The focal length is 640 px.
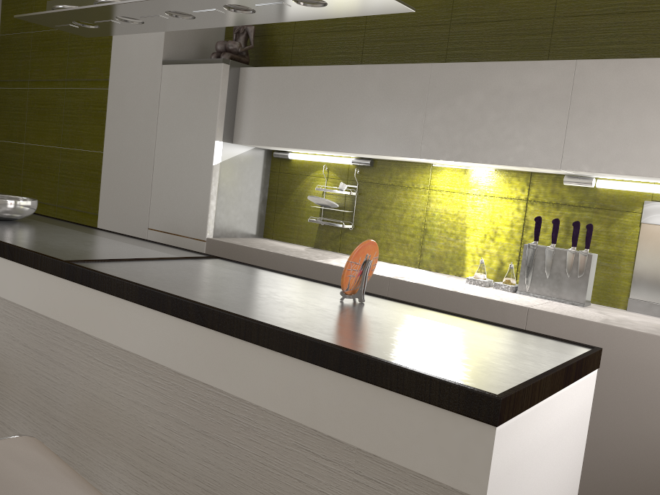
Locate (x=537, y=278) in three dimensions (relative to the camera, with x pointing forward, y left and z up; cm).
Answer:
(279, -90, -14)

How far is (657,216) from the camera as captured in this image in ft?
8.58

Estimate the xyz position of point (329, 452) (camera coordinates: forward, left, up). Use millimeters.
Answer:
(1644, 2, -524)

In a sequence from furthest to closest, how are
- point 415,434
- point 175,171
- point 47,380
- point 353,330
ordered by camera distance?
point 175,171, point 47,380, point 353,330, point 415,434

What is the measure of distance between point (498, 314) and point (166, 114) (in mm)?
2333

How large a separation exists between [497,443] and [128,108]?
352 centimetres

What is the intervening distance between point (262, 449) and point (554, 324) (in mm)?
1254

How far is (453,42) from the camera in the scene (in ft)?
10.4

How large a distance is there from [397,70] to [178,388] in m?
1.79

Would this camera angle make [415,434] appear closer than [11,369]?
Yes

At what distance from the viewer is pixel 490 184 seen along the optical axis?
10.1ft

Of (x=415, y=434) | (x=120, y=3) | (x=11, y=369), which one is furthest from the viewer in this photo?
(x=11, y=369)

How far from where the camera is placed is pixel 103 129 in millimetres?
4211

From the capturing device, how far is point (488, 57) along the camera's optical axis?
10.1 ft

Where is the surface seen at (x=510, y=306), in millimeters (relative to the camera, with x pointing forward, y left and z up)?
(2537, -715, -233)

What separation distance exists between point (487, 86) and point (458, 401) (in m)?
1.86

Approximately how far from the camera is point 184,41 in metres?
3.95

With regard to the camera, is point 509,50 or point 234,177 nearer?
point 509,50

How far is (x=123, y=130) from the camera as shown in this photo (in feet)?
13.4

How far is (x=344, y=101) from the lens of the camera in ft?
10.4

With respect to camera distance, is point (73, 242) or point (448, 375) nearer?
point (448, 375)

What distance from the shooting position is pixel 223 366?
5.20ft

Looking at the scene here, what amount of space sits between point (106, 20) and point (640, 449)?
8.20 feet
